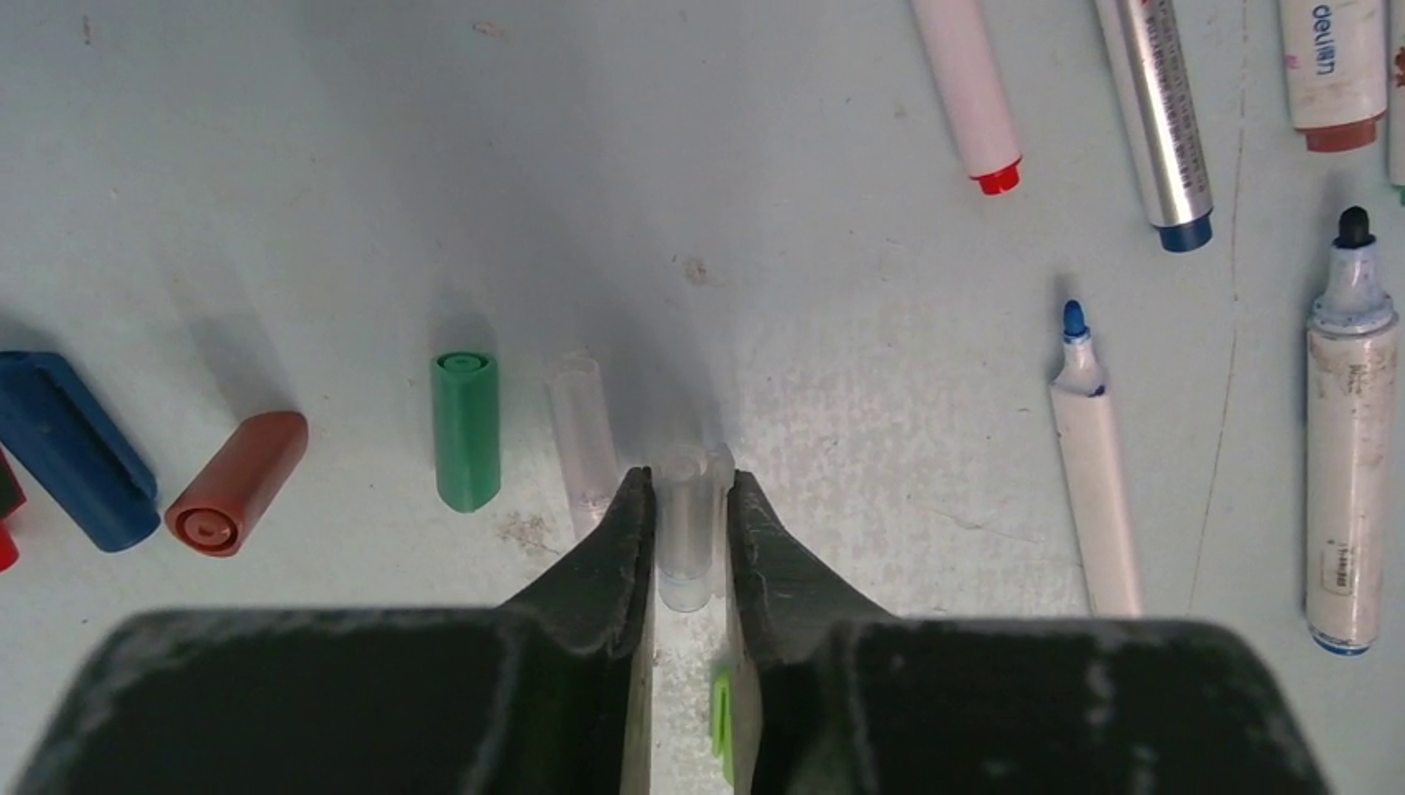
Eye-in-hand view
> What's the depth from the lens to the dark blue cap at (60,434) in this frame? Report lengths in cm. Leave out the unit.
12.7
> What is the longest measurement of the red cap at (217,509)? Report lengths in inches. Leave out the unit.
1.2
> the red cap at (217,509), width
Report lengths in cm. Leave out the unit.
1.3
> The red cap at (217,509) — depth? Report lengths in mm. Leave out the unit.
115
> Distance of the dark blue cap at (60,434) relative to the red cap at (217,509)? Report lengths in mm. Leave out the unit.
40
